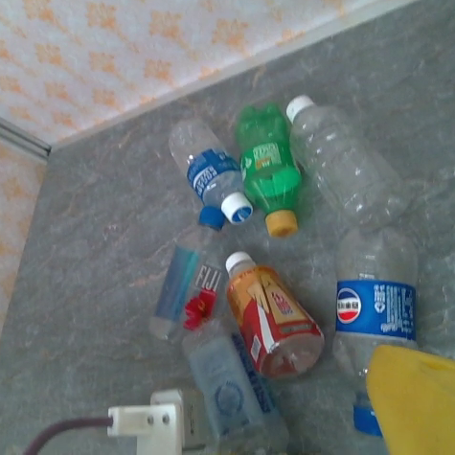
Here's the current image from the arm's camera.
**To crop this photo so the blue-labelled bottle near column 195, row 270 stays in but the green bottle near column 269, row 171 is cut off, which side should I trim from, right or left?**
right

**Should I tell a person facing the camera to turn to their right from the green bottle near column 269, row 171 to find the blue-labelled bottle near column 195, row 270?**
yes

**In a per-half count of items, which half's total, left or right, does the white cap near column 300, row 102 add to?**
right

